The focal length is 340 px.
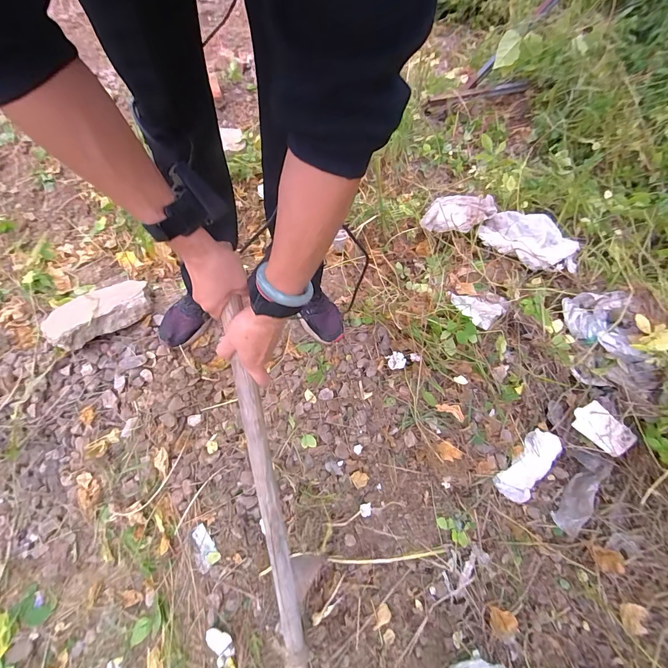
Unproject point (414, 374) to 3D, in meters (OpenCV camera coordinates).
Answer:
(0.180, 0.092, 0.766)

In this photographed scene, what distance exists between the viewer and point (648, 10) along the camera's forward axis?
121.0cm

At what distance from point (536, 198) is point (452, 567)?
3.533 feet

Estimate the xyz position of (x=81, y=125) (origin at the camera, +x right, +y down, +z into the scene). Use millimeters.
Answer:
(-208, -172, 282)

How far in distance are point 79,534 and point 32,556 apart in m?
0.09

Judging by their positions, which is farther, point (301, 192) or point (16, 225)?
point (16, 225)

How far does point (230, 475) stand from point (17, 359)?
20.67 inches

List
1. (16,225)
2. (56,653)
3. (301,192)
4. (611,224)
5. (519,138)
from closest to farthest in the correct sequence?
(301,192)
(56,653)
(611,224)
(16,225)
(519,138)

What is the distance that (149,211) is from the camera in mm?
341

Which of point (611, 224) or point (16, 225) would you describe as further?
point (16, 225)

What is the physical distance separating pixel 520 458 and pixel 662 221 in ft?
2.59

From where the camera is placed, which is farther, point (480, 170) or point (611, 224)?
point (480, 170)

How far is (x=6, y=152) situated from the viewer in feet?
3.90

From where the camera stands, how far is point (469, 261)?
1.00 meters

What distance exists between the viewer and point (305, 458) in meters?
0.75

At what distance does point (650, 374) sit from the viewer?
2.338 ft

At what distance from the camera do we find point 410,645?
2.067 ft

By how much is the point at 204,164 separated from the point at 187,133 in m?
0.05

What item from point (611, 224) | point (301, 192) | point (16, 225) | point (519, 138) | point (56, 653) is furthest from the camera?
point (519, 138)

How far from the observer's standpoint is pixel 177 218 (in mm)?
361

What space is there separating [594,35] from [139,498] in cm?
194.7

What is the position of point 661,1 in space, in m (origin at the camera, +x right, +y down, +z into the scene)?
(1.120, -1.137, 1.170)

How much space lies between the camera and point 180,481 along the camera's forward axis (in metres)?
0.72
